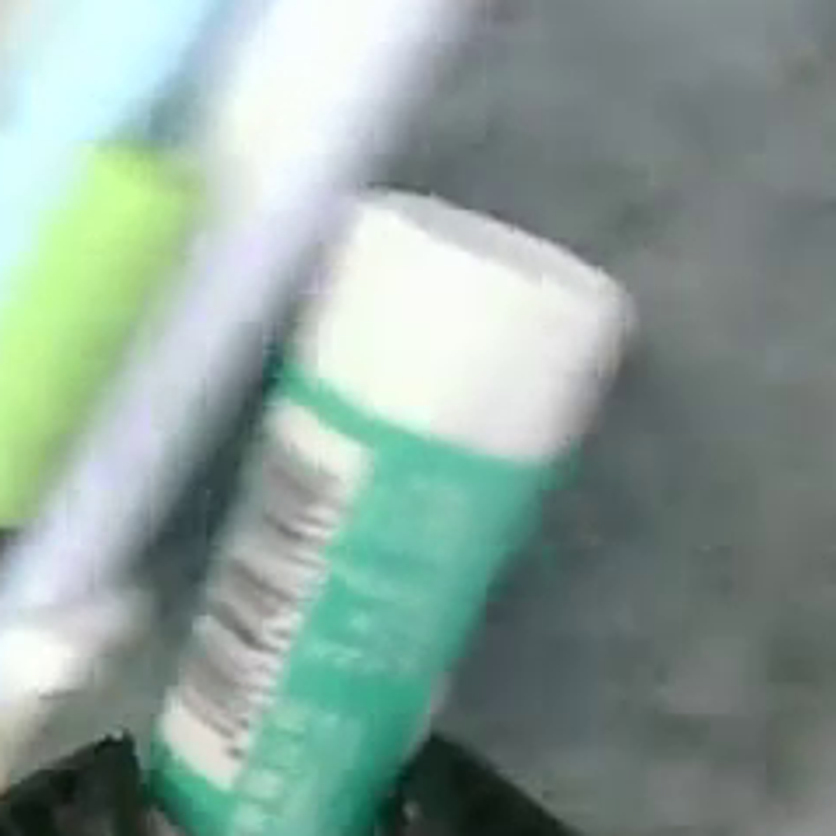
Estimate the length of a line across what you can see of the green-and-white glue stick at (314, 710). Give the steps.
True span: about 1.9 cm
Endpoints: (183, 649), (411, 756)
Apparent span = sqrt((411 - 183)^2 + (756 - 649)^2) = 252 px
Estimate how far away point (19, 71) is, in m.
0.103
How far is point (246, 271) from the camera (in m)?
0.106
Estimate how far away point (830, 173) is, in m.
0.113
